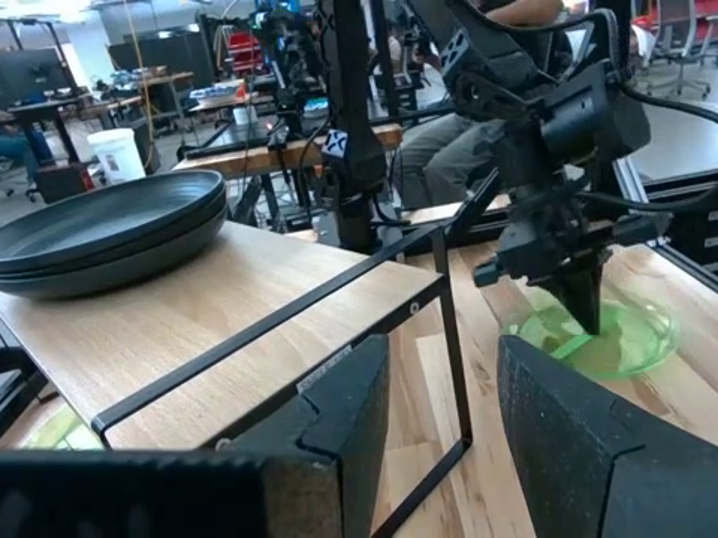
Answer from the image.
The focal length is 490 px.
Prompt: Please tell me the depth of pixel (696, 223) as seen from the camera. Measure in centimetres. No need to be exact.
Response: About 67 centimetres.

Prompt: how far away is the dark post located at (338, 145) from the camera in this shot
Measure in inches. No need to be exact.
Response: About 24 inches.

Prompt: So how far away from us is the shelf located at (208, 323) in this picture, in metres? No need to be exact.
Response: About 0.31 metres.

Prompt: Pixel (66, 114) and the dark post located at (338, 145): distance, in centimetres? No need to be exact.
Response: About 521 centimetres.

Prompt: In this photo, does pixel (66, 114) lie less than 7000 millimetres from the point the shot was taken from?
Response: Yes.

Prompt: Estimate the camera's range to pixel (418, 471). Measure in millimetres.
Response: About 356 millimetres.

